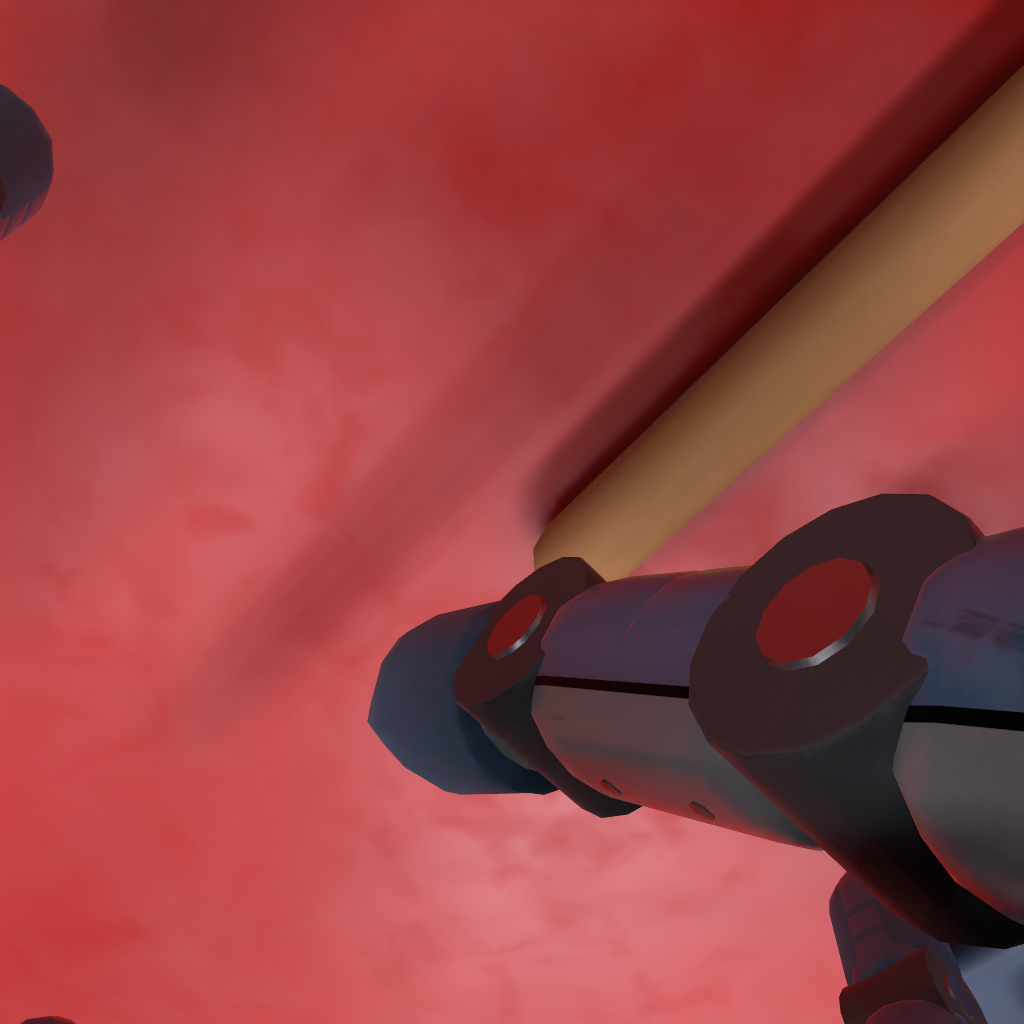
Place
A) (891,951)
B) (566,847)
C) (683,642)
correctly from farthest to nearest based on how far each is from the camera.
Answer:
(566,847) → (891,951) → (683,642)

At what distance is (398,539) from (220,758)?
9.5cm

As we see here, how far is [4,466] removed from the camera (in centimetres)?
23.6

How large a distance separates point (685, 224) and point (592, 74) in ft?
0.119

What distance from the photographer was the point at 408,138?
0.197 m

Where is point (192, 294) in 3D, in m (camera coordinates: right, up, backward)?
(-0.073, 0.050, -0.214)

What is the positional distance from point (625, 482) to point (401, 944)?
0.195 metres

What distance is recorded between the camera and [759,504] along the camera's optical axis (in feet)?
0.767

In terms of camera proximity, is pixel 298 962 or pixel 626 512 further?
pixel 298 962

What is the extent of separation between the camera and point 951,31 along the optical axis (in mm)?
184

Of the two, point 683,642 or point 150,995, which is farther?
point 150,995

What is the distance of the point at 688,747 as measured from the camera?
0.067m

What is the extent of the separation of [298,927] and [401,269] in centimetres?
22.4

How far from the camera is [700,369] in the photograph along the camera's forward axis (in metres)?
0.218

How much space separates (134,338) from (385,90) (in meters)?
0.082

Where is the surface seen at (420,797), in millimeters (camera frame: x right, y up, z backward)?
(-28, -87, -284)

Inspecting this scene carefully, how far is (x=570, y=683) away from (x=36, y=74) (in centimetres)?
18.5

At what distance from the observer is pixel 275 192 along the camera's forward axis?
0.203m

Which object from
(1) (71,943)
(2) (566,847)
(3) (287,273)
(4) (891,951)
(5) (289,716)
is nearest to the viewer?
(4) (891,951)

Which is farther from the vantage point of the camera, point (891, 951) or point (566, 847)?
point (566, 847)

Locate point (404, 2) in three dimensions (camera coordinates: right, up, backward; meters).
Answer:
(-0.021, 0.101, -0.185)

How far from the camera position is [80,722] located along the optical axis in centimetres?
27.4

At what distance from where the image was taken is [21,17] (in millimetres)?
188
